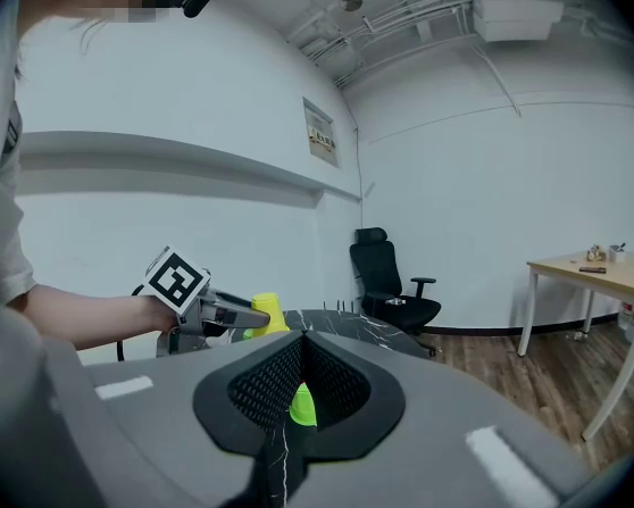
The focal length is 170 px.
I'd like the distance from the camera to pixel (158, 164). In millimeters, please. Roughly 495mm from the viewpoint.
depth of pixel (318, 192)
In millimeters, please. Approximately 1282mm.
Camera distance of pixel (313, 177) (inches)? Looks like 41.9in.
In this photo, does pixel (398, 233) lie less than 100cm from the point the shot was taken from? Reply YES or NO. NO
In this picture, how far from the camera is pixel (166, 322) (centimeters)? Looks like 18.1cm.
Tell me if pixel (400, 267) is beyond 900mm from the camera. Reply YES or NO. YES
